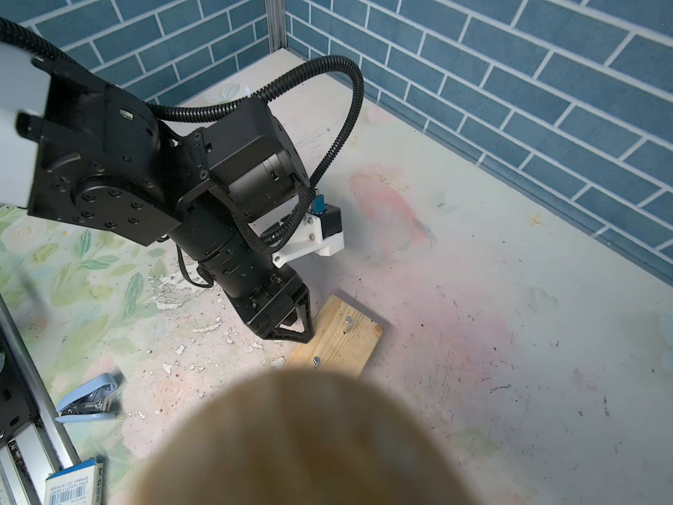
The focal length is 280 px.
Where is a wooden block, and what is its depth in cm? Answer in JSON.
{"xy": [343, 349], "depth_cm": 34.3}
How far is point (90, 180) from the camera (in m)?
0.149
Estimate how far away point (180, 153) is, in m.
0.181
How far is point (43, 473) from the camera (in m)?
0.319
